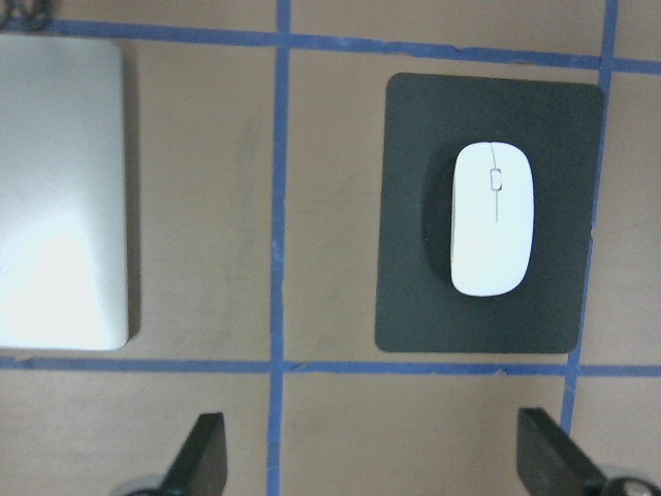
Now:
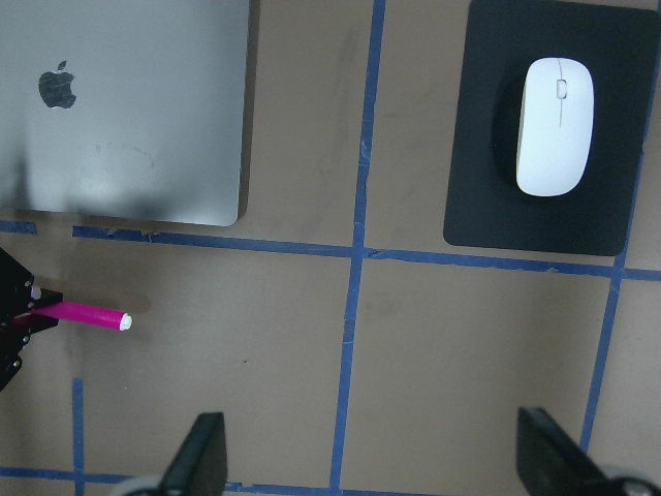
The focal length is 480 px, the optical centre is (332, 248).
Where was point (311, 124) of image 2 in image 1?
[212, 225]
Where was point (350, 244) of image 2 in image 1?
[267, 358]
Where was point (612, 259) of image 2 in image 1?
[566, 357]
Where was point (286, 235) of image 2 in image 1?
[191, 352]
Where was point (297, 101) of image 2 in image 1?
[194, 200]
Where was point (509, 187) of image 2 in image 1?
[446, 286]
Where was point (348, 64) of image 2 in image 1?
[251, 156]
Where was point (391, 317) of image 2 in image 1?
[321, 437]
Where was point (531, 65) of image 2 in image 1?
[460, 152]
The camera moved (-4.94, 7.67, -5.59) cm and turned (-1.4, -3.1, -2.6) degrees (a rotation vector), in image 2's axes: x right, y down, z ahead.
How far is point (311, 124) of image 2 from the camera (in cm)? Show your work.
In image 1: (212, 225)
Lens distortion: small
Corrected for the turn = (212, 225) rotated by (1.4, 3.1, 2.6) degrees = (240, 209)
Shift in y = 209 - 124 = 85 px
Pixels from centre = 209 - 248 = -39 px
Depth = (focal length · move down - pixels from centre · move ahead) / shift = (480 · 7.67 - (-39) · (-5.59)) / 85 = (3681.6 - 218.01) / 85 = 3463.59 / 85 = 40.7 cm
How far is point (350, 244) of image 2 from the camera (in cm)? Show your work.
In image 1: (267, 358)
Lens distortion: small
Corrected for the turn = (267, 358) rotated by (1.4, 3.1, 2.6) degrees = (289, 343)
Shift in y = 343 - 244 = 99 px
Pixels from centre = 343 - 248 = 95 px
Depth = (focal length · move down - pixels from centre · move ahead) / shift = (480 · 7.67 - 95 · (-5.59)) / 99 = (3681.6 - (-531.05)) / 99 = 4212.65 / 99 = 42.6 cm
